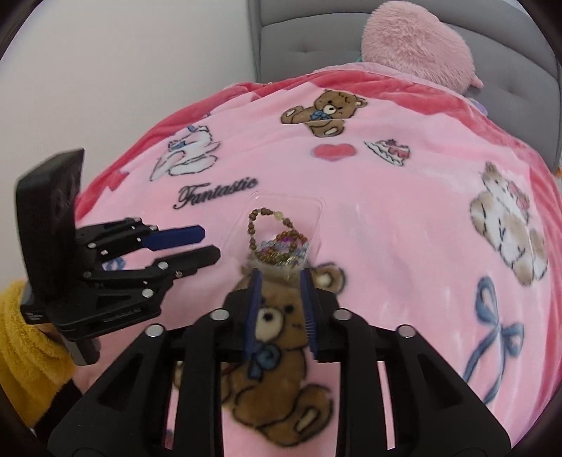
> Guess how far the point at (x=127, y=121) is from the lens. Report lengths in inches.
Looks like 25.6 in.
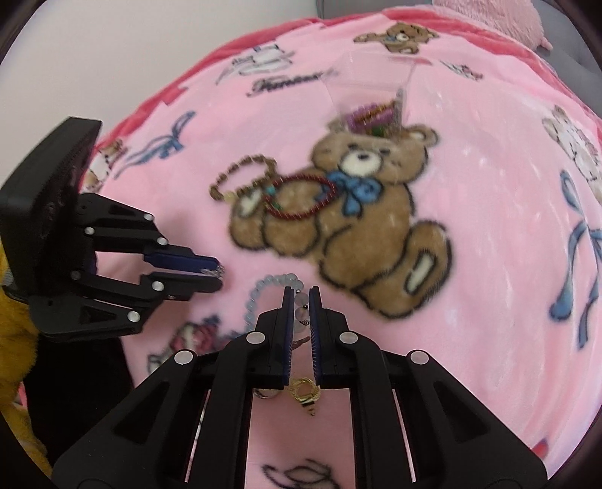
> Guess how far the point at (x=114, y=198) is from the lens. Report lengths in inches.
Looks like 11.5 in.
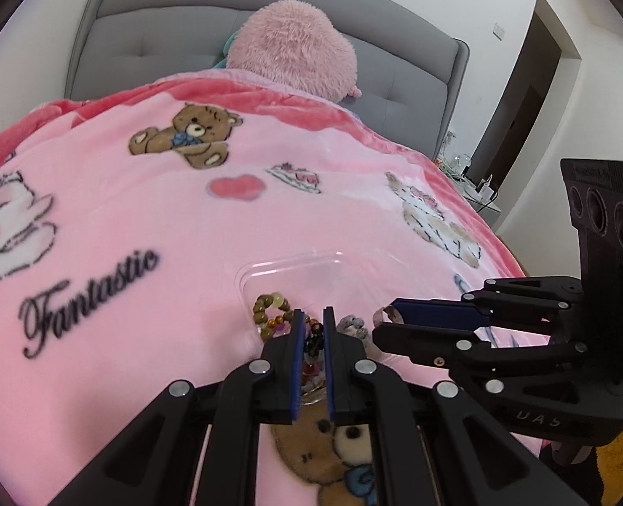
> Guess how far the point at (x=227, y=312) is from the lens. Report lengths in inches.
Looks like 8.2 in.
